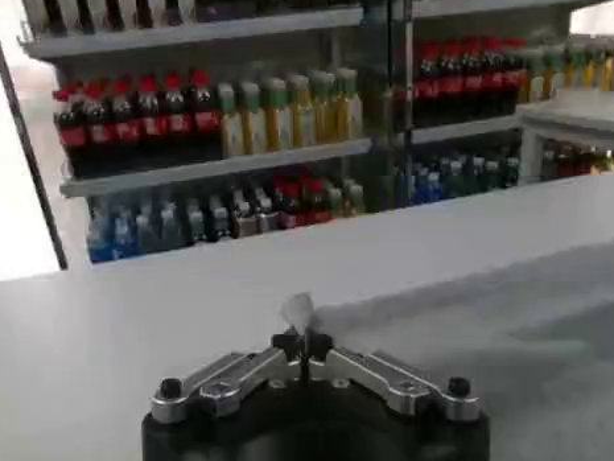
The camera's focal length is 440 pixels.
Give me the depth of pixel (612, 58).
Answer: Around 150.5 cm.
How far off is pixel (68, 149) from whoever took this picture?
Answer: Around 113.3 cm.
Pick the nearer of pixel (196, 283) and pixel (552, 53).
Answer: Pixel (196, 283).
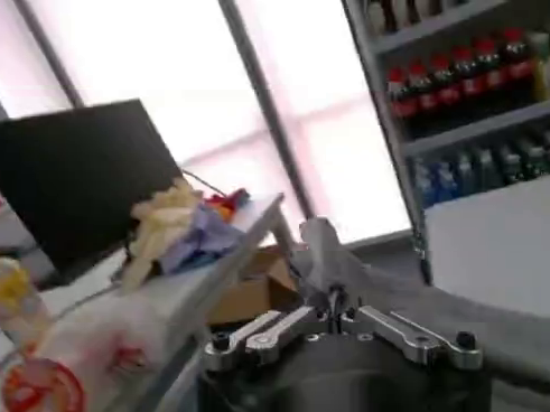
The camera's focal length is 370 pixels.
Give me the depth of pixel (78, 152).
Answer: Around 89.7 cm.
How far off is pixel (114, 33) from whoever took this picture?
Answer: Around 220.9 cm.
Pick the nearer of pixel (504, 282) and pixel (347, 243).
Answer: Pixel (504, 282).
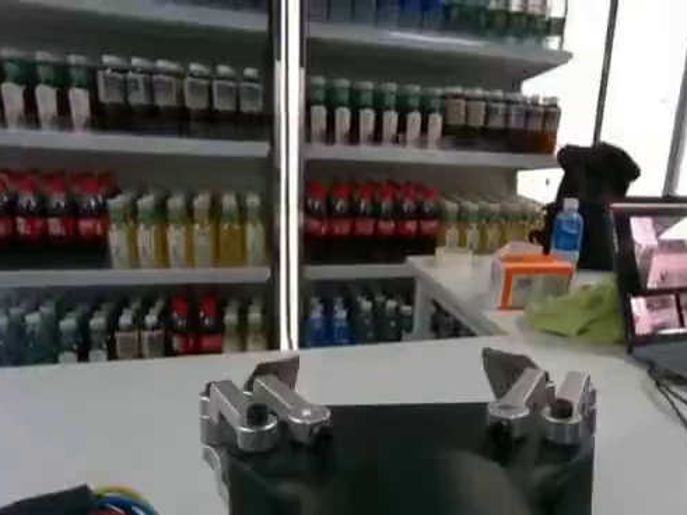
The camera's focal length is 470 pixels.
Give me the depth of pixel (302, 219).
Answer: Around 128.9 cm.
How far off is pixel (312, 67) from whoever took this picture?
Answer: Around 160.1 cm.
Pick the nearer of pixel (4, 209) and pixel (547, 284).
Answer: Pixel (547, 284).
